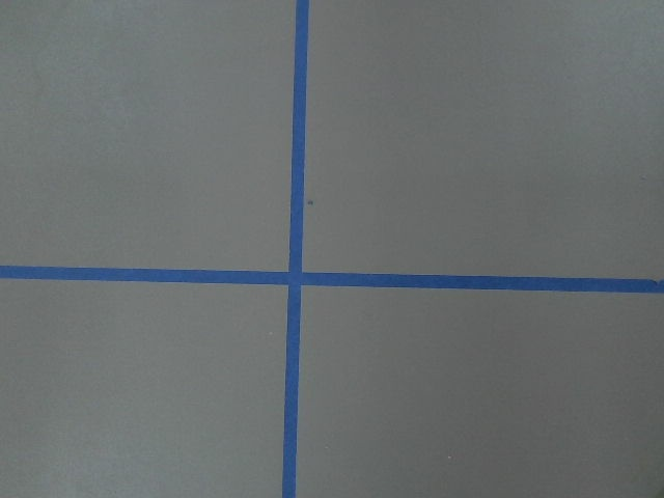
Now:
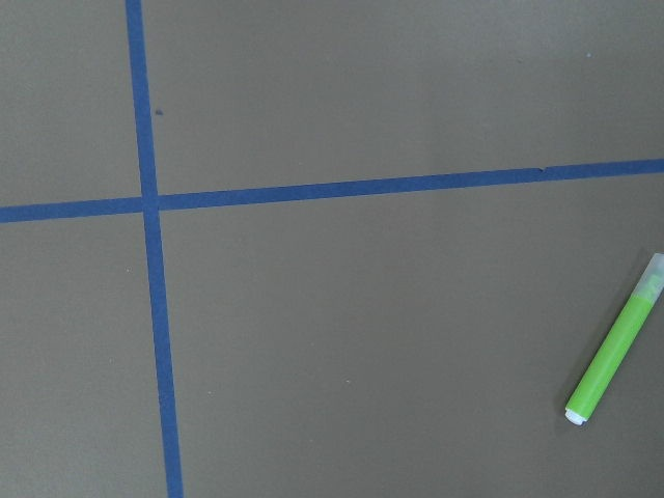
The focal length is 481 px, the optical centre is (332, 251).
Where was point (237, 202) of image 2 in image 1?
[367, 285]
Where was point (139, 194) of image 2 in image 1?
[287, 270]
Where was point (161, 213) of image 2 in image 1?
[302, 287]
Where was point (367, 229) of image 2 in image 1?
[481, 321]
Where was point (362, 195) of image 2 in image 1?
[480, 289]
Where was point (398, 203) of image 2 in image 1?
[513, 300]
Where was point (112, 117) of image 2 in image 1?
[272, 204]
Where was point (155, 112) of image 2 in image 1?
[307, 202]
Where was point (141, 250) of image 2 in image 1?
[283, 317]
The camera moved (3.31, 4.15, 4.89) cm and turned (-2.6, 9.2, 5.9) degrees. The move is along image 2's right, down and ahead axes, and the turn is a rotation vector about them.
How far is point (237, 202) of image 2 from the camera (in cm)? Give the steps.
Same point in image 1: (367, 285)
Lens distortion: small
With the camera's turn undone = (367, 285) rotated by (2.6, -9.2, -5.9) degrees = (292, 263)
Parallax in y = 263 - 202 = 61 px
Pixels from centre = 263 - 251 = 12 px
Depth = (focal length * move down - pixels from centre * move ahead) / parallax = (481 * 4.15 - 12 * 4.89) / 61 = (1996.15 - 58.68) / 61 = 1937.47 / 61 = 31.8 cm
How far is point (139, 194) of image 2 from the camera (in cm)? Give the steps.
Same point in image 1: (287, 270)
Lens distortion: small
With the camera's turn undone = (287, 270) rotated by (2.6, -9.2, -5.9) degrees = (209, 257)
Parallax in x = 209 - 139 = 70 px
Pixels from centre = 209 - 332 = -123 px
Depth = (focal length * move right - pixels from centre * move ahead) / parallax = (481 * 3.31 - (-123) * 4.89) / 70 = (1592.11 - (-601.47)) / 70 = 2193.58 / 70 = 31.3 cm
